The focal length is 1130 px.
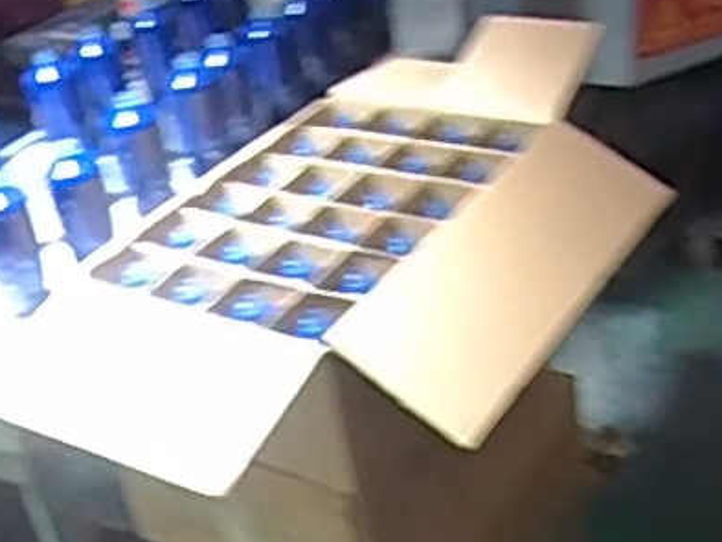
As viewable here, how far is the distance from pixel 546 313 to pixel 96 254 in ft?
2.118

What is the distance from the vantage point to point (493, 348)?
1.132 m

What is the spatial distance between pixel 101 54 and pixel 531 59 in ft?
2.270

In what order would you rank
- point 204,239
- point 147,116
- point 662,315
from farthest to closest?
point 662,315 → point 147,116 → point 204,239

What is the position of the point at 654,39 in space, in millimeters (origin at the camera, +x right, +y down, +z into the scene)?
(540, -426, 2078)

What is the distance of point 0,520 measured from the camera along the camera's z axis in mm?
1574

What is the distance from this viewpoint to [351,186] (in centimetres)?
140.5

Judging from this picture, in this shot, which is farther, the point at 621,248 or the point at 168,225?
the point at 168,225

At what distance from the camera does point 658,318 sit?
241.5cm

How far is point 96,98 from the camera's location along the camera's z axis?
1776 millimetres

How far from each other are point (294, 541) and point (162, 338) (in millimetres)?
281

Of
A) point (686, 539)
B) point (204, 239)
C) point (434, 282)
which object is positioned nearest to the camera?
point (434, 282)

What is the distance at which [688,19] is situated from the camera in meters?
2.069

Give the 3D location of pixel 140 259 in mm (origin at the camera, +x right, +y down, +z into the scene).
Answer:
(-256, -13, 1315)

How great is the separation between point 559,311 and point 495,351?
101mm

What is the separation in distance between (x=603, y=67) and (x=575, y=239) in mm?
914

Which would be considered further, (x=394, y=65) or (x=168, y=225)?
(x=394, y=65)

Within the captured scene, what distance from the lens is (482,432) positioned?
1.072 metres

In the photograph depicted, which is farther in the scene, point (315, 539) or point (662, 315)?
point (662, 315)

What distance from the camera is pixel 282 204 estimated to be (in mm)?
1409

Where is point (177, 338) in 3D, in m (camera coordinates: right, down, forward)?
(-0.197, 0.073, 1.215)

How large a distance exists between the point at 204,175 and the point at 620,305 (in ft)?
3.705

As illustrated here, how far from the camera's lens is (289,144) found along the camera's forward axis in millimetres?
1569
